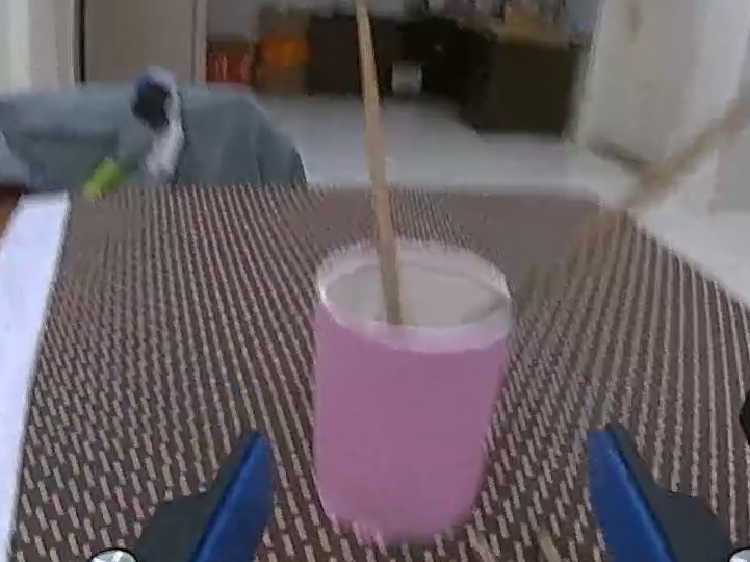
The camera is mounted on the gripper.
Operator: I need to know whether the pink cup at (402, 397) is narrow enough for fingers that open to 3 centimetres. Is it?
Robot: no
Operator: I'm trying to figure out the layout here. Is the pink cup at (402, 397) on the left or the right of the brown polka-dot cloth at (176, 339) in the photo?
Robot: right
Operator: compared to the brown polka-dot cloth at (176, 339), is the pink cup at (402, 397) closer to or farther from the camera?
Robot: closer
